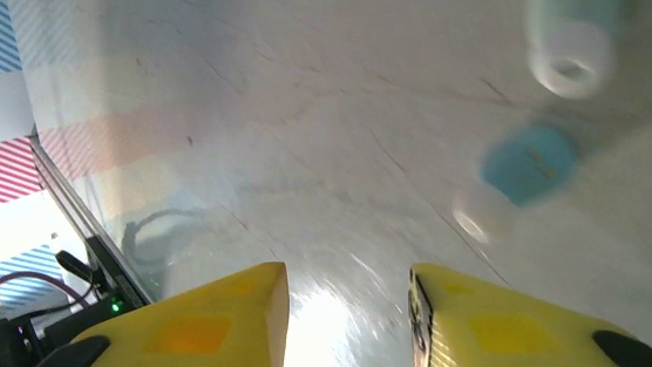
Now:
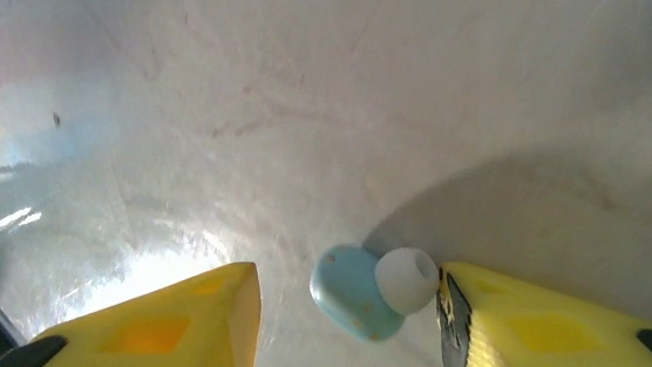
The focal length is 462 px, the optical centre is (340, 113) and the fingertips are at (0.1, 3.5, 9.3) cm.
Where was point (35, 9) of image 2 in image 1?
[171, 64]
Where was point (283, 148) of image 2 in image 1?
[321, 120]
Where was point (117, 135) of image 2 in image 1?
[226, 140]
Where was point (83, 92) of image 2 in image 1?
[203, 114]
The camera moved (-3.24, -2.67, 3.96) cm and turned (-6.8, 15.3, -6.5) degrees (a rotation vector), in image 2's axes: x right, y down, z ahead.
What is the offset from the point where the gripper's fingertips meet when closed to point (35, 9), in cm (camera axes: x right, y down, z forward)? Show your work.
In image 1: (171, 64)
Lens distortion: small
Corrected for the turn = (171, 64) rotated by (6.8, -15.3, 6.5) degrees = (17, -35)
Disparity in y = -35 − 9 = -44 px
Pixels from centre = -35 − 113 = -148 px
Depth = (focal length × move down − pixels from centre × move ahead) / disparity = (462 × (-2.67) − (-148) × 3.96) / (-44) = (-1233.54 − (-586.08)) / (-44) = -647.46 / (-44) = 14.7 cm
Right of the camera = (x − centre x) × depth / focal length = (35 − 340) × 14.7 / 462 = -9.7 cm
Down from the camera = (y − centre y) × depth / focal length = (9 − 113) × 14.7 / 462 = -3.3 cm
From the fingertips = (right, down, depth) − fingertips = (-9.7, -3.3, 14.7) − (0.1, 3.5, 9.3) = (-9.8, -6.8, 5.4) cm
Would the fingertips close on that exact spot? no
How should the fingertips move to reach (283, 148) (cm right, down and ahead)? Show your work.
In image 1: (321, 120)
Lens distortion: small
Corrected for the turn = (321, 120) rotated by (6.8, -15.3, 6.5) degrees = (195, 54)
Disparity in y = 54 − 148 = -94 px
Pixels from centre = 54 − 113 = -59 px
Depth = (focal length × move down − pixels from centre × move ahead) / disparity = (462 × (-2.67) − (-59) × 3.96) / (-94) = (-1233.54 − (-233.64)) / (-94) = -999.9 / (-94) = 10.6 cm
Right of the camera = (x − centre x) × depth / focal length = (283 − 340) × 10.6 / 462 = -1.3 cm
Down from the camera = (y − centre y) × depth / focal length = (148 − 113) × 10.6 / 462 = 0.8 cm
From the fingertips = (right, down, depth) − fingertips = (-1.3, 0.8, 10.6) − (0.1, 3.5, 9.3) = (-1.4, -2.7, 1.3) cm
Would the fingertips close on that exact spot? no
